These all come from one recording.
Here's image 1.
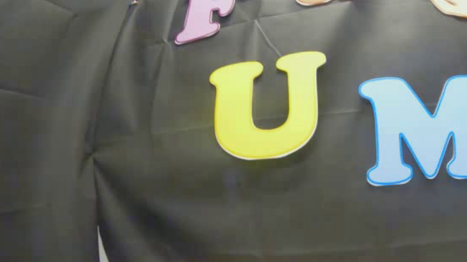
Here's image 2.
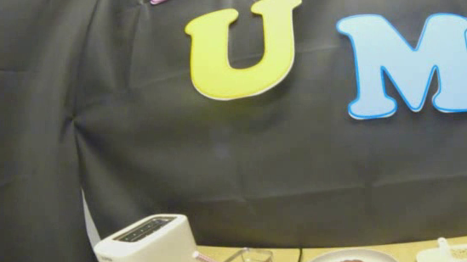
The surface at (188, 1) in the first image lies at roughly 108.7 centimetres from the camera.
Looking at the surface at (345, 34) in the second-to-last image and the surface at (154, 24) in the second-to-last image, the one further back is the surface at (154, 24) in the second-to-last image.
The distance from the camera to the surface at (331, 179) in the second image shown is 64.4 centimetres.
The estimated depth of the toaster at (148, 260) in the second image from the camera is 47.3 centimetres.
